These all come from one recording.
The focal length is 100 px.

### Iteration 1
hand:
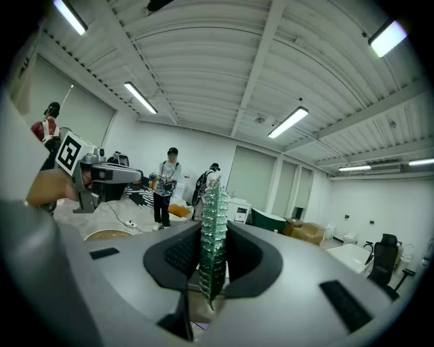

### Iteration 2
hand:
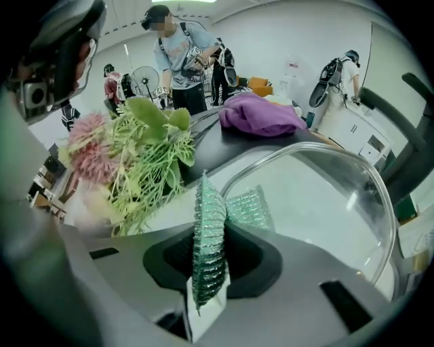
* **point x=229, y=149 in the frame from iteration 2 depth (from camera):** 0.5 ft
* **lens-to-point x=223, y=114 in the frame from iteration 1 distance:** 8.0 ft
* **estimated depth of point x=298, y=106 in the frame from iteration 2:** 4.5 ft
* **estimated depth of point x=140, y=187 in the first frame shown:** 8.9 ft
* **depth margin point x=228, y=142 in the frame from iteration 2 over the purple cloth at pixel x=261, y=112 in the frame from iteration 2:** 0.1 ft
